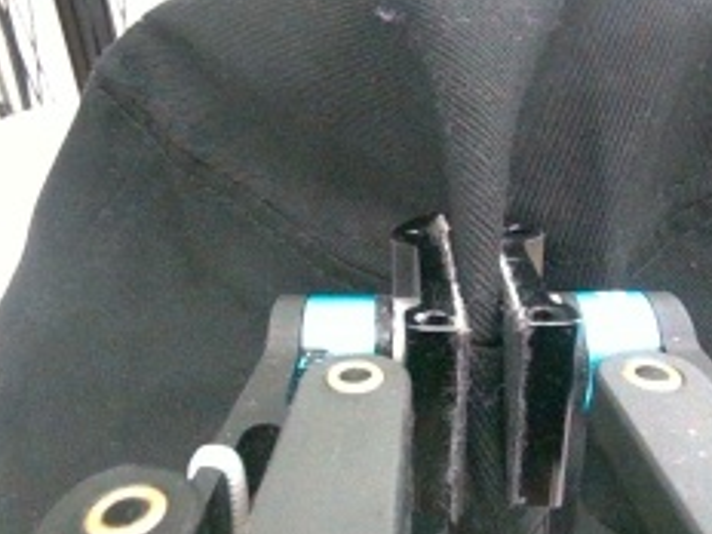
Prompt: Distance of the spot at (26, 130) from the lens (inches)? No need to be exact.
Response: Approximately 24in

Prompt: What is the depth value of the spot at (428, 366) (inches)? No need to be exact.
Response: Approximately 3in

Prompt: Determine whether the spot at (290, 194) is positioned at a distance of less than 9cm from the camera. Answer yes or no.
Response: No

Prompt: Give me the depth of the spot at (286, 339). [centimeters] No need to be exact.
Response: Approximately 9cm

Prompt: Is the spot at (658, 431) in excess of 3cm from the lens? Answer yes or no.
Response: Yes

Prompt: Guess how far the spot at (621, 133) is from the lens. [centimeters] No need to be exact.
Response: Approximately 13cm

